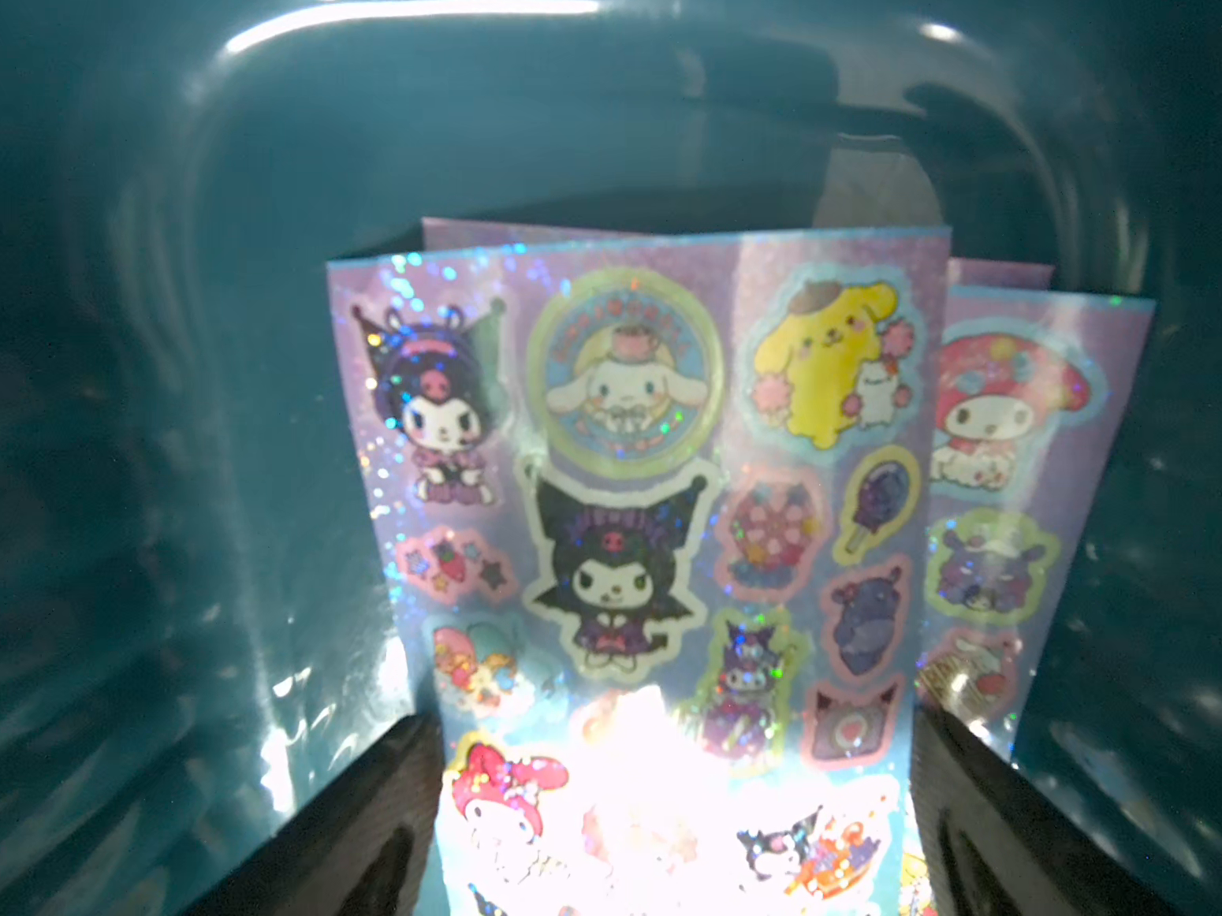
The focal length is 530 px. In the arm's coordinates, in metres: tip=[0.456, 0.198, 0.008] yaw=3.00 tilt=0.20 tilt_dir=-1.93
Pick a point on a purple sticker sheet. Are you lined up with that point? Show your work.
Purple sticker sheet: at (642, 428)
Spot straight below the gripper: (667, 741)
Offset right in the picture ≈ -0.004 m
Offset up in the picture ≈ 0.055 m
Picture right, in the arm's axes = (cos(yaw), sin(yaw)) = (cos(3.00), sin(3.00)) = (-0.990, 0.141)
Picture up, in the arm's axes = (-sin(yaw), cos(yaw)) = (-0.141, -0.990)
Move = offset right * picture right + offset up * picture up = -0.004 * (-0.990, 0.141) + 0.055 * (-0.141, -0.990) = (-0.004, -0.055) m
Target = tip + move = (0.456, 0.198) + (-0.004, -0.055) = (0.452, 0.143) m
Length of the move = sqrt((-0.004)^2 + (-0.055)^2) = 0.055 m
Lined up (within 0.02 m)? 0.055 >= 0.02, so no
